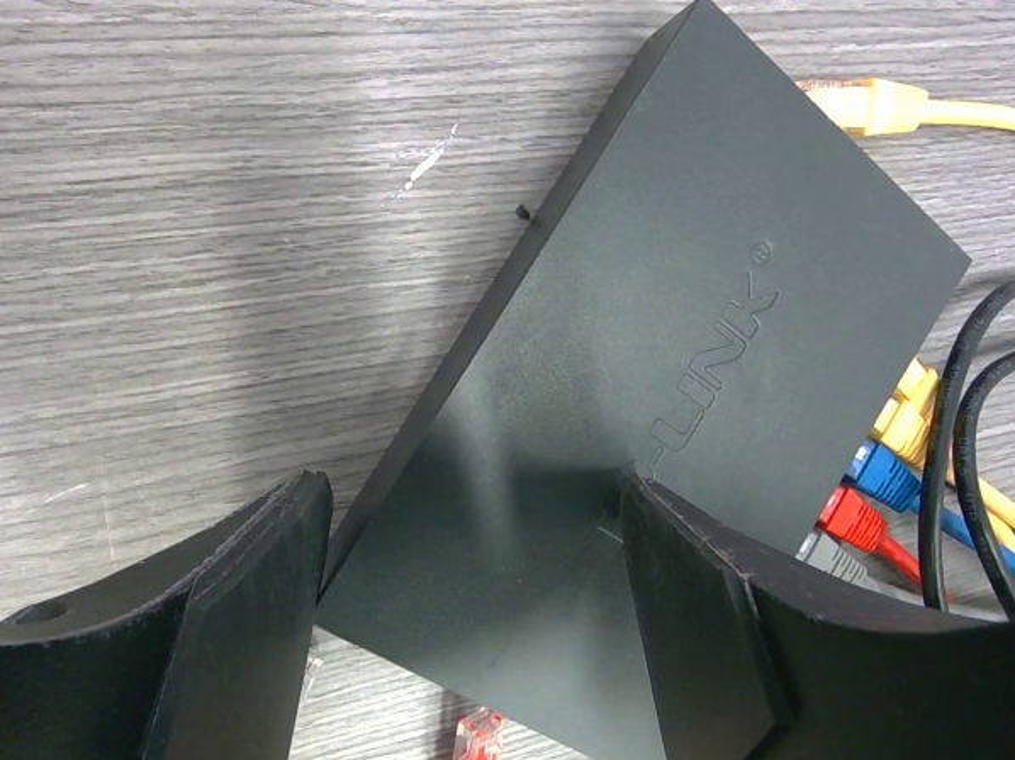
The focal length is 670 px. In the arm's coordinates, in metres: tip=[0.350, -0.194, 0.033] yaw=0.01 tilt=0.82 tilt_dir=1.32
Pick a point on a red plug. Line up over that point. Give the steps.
Red plug: pixel (852, 521)
Going straight down, the gripper lands at: (475, 492)
Error right in the image ≈ 0.108 m
Error up in the image ≈ -0.015 m
Image right, in the arm's axes = (cos(yaw), sin(yaw)) = (cos(0.01), sin(0.01)) = (1.000, 0.010)
Image up, in the arm's axes = (-sin(yaw), cos(yaw)) = (-0.010, 1.000)
Move = error right × image right + error up × image up = 0.108 × (1.000, 0.010) + (-0.015) × (-0.010, 1.000) = (0.108, -0.014) m
Goal = tip + move = (0.350, -0.194) + (0.108, -0.014) = (0.458, -0.208) m
Distance to move = √(0.108² + (-0.014)²) = 0.109 m
Lined up before moving (within 0.02 m)? 0.109 ≥ 0.02, so no
